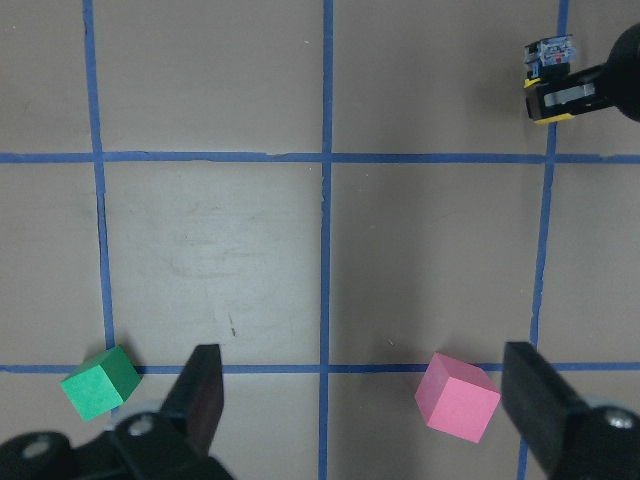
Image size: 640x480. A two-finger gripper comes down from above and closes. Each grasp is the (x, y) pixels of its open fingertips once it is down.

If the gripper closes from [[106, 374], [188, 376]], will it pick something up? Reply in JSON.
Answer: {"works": false, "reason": "finger_hits_object"}

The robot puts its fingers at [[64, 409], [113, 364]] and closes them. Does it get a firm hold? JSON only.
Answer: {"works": false, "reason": "finger_hits_object"}

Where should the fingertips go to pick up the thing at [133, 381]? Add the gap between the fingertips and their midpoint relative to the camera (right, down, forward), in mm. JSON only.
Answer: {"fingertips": [[86, 346], [123, 410]], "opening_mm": 81, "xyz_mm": [-241, 152, 505]}

